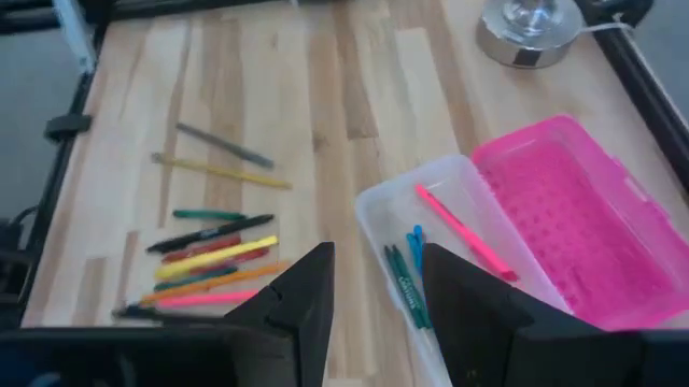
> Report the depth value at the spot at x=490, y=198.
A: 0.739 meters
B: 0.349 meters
B: 0.349 meters
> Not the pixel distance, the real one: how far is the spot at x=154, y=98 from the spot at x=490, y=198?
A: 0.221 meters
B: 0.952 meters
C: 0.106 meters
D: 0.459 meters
D: 0.459 meters
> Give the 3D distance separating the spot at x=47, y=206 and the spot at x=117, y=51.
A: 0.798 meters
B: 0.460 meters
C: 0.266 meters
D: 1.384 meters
C: 0.266 meters
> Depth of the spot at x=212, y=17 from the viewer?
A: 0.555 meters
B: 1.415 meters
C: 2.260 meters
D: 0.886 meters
A: 0.555 meters
